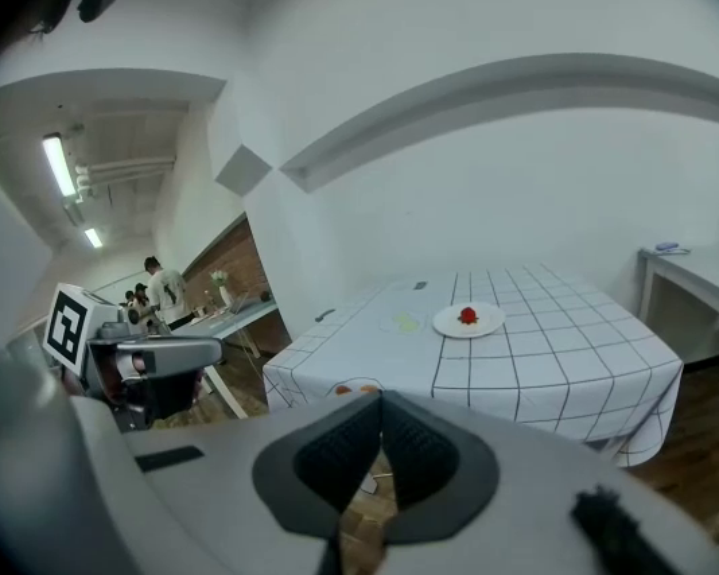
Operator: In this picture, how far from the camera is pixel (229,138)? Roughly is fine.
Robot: around 0.83 m
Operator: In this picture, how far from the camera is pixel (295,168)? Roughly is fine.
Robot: around 1.02 m
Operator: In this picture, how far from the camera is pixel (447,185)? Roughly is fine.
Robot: around 0.65 m
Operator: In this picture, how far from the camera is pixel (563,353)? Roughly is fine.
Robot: around 0.25 m
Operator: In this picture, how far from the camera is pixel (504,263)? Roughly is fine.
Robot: around 0.63 m
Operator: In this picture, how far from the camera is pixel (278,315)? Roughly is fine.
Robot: around 1.86 m
